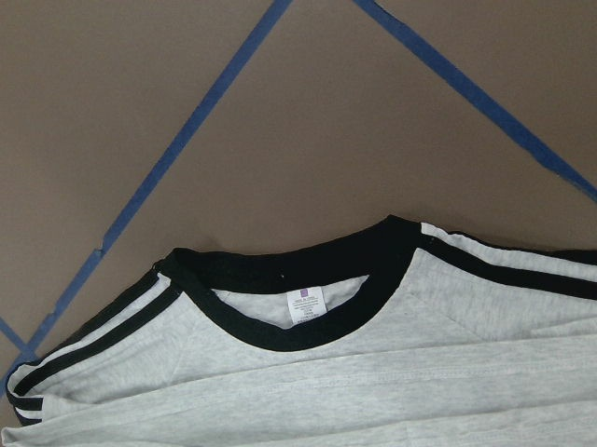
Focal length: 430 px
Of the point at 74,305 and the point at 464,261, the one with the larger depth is the point at 74,305.
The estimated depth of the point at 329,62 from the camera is 28.0 centimetres.
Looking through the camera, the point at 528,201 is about 26.2 centimetres away.
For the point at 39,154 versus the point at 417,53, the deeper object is the point at 39,154.
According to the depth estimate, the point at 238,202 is 30.8 centimetres from the camera.
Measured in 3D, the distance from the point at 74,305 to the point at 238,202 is 17.0 centimetres.
